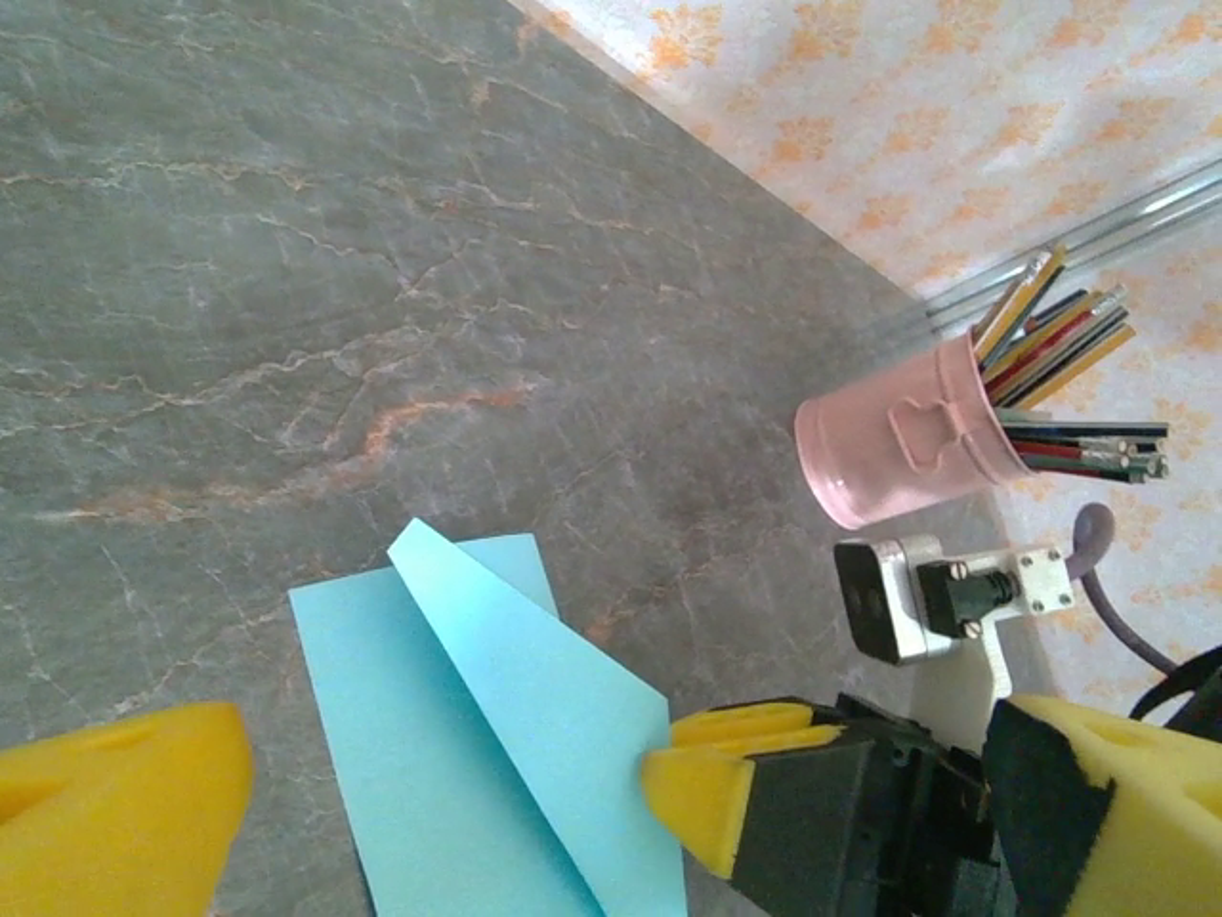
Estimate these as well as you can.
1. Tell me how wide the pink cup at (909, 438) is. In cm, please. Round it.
The pink cup at (909, 438): about 11 cm.
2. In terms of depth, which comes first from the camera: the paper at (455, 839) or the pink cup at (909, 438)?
I'd say the paper.
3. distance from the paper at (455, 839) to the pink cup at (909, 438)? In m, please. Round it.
0.32 m
